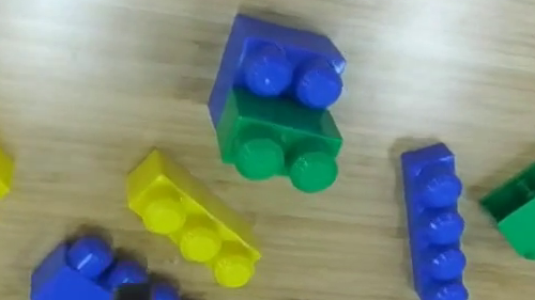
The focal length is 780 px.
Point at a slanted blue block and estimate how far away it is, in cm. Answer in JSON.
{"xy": [431, 180], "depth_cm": 51.9}
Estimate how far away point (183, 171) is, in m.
0.521
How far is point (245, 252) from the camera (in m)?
0.515
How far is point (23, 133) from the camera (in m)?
0.499
